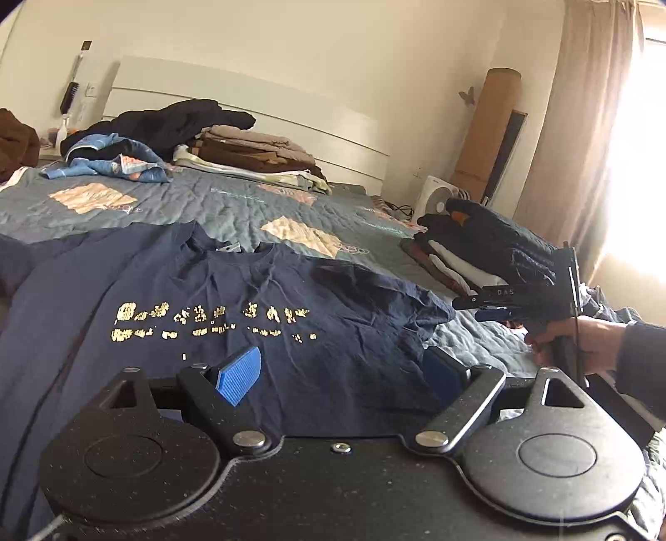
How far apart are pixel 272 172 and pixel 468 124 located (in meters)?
1.664

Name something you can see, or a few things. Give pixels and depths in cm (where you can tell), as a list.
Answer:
- navy T-shirt [233,291]: 39.3 cm
- white fan [438,197]
- headboard [249,104]: 145.4 cm
- light-blue patterned garment [121,165]: 69.8 cm
- black garment [175,118]: 101.1 cm
- curtain [583,124]: 114.2 cm

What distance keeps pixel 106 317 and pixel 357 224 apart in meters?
0.906

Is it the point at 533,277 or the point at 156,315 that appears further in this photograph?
the point at 533,277

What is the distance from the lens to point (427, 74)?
5.860 feet

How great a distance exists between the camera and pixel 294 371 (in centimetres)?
30.1

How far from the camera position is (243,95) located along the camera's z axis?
1422 millimetres

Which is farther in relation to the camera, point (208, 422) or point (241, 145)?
point (241, 145)

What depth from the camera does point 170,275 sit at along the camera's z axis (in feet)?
1.203

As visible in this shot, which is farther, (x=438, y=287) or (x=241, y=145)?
(x=241, y=145)

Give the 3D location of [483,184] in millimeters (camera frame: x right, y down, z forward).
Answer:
(952, -599, 1861)

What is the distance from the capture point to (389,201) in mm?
2040

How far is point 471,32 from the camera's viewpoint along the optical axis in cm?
172.4

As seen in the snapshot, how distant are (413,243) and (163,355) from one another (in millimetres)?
819

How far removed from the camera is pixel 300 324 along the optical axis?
37.9cm

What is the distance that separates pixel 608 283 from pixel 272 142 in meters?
1.691

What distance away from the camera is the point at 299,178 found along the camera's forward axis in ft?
4.485

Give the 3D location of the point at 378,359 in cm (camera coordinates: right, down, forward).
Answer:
(4.4, 10.0, 35.4)
